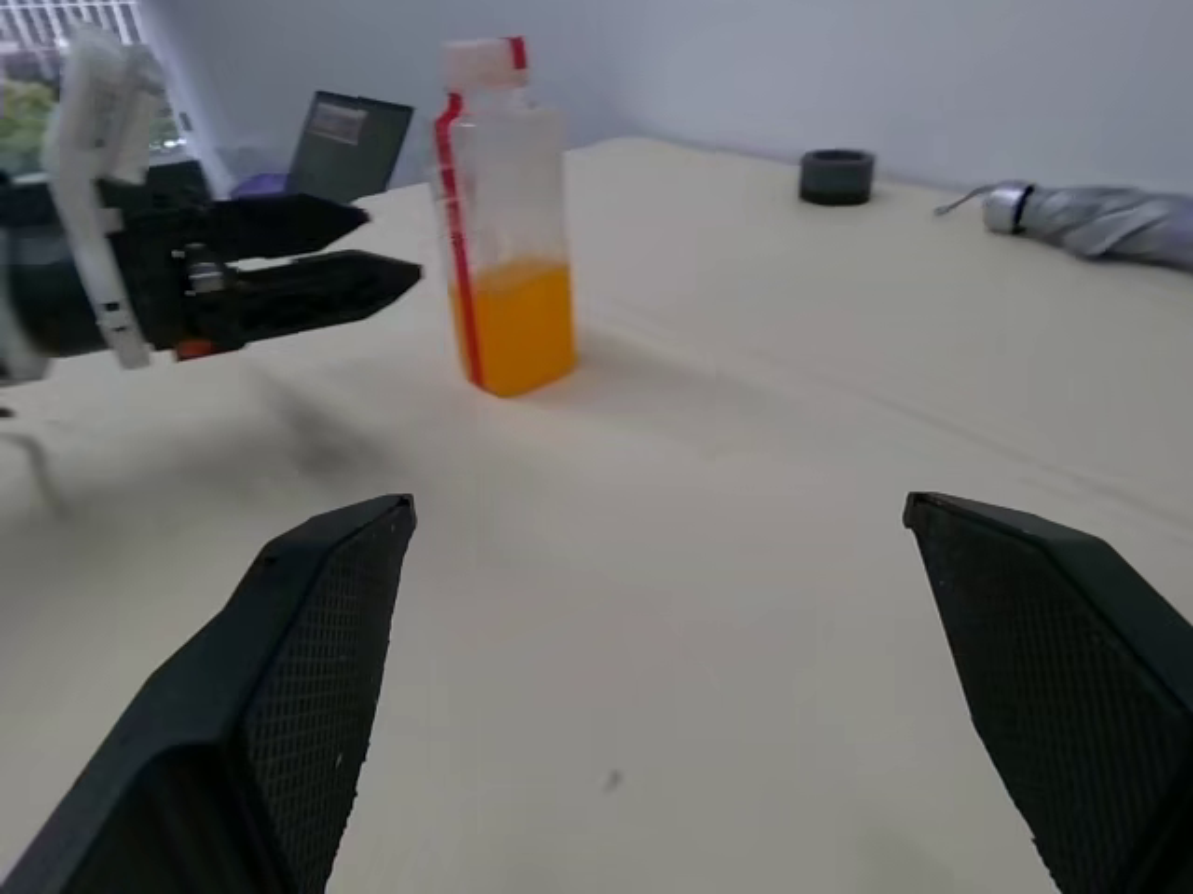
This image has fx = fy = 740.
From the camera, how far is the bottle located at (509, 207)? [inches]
13.8 inches.
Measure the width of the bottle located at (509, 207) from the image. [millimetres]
62 millimetres.
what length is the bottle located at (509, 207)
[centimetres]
16.5 centimetres.
